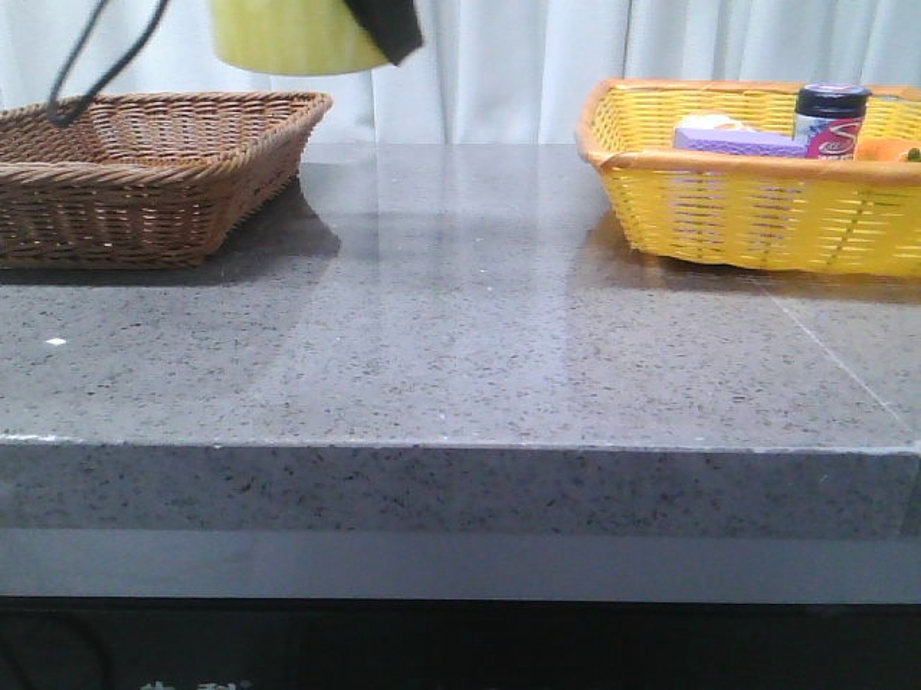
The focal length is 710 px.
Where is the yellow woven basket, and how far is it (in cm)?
(797, 214), 35.3 cm
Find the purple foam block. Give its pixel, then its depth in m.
(702, 141), 0.387 m
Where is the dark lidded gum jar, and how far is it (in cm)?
(828, 120), 52.3 cm
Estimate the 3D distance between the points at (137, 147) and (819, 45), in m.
0.749
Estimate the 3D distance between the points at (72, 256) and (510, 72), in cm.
56.2
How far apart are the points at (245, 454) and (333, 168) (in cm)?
65.1
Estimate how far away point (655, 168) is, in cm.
34.3
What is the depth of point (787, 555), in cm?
29.1
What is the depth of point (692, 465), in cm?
25.1
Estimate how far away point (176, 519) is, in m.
0.265
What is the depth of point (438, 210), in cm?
89.0
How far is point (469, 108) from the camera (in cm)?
81.6
